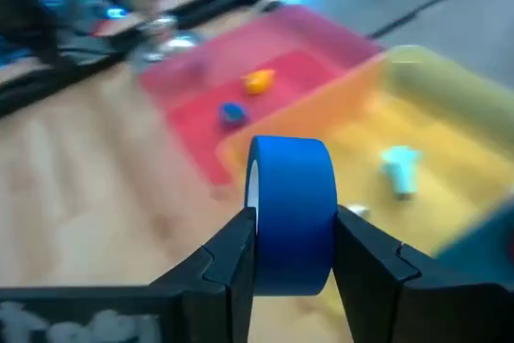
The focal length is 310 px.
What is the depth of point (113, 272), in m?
0.302
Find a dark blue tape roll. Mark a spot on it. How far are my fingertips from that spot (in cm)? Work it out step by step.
Where the fingertips would meet: pixel (298, 223), depth ≈ 10.9 cm
Dark blue tape roll: pixel (290, 186), depth ≈ 9.9 cm
Forward = object depth − fingertip depth = 9.9 − 10.9 = -1.0 cm
Right of the fingertips ≈ -0.4 cm
Down from the fingertips ≈ -1.4 cm
Distance = √(forward² + right² + down²) = √((-1.0)² + (-0.4)² + (-1.4)²) = 1.8 cm
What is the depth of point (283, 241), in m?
0.095
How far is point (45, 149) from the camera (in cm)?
43.6
